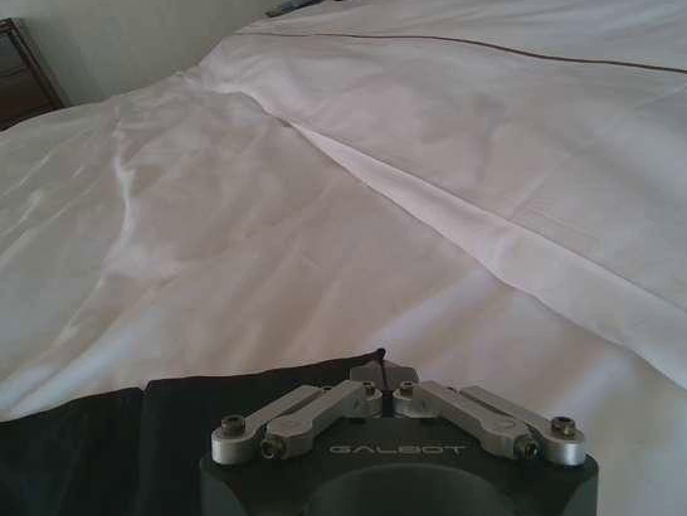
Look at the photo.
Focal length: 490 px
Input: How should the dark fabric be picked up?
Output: Pinch an edge and lift gently
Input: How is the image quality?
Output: The image is somewhat soft and dimly lit, with muted colours.
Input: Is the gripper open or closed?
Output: Closed, or nearly so
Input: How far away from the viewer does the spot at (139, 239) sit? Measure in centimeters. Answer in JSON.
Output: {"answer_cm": 50.0}
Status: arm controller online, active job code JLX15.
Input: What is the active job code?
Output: The active job code is JLX15.
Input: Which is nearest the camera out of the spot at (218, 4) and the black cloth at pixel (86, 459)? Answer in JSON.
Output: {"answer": "black cloth at pixel (86, 459)"}
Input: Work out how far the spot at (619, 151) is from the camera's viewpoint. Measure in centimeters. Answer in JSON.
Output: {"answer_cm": 28.9}
